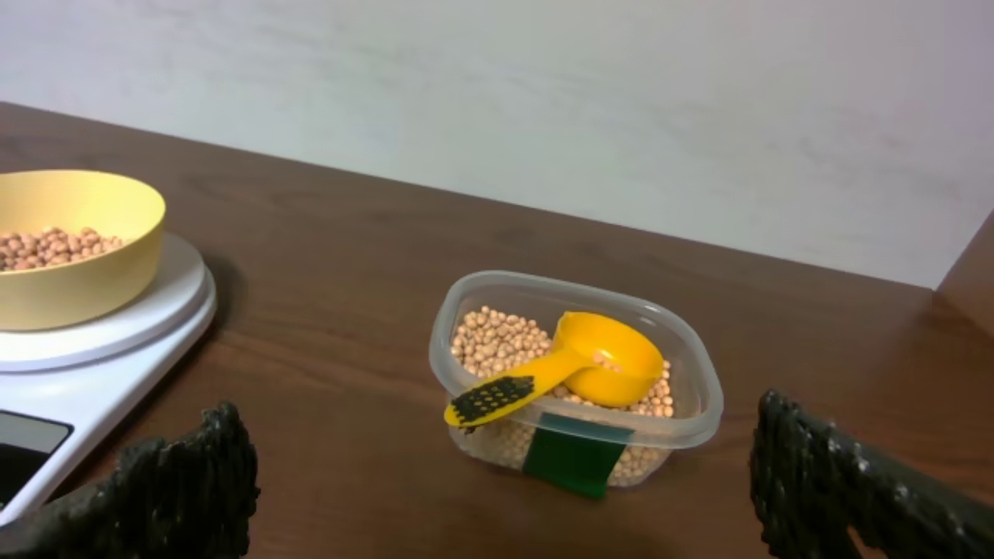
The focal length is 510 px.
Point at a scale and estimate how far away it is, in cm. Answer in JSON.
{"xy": [81, 370], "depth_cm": 26.5}
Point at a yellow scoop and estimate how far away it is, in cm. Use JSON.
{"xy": [615, 385], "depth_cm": 26.9}
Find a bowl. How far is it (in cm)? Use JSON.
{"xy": [56, 295], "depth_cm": 24.6}
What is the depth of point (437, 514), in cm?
25.7
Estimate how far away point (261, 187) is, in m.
0.532
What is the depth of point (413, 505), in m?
0.259
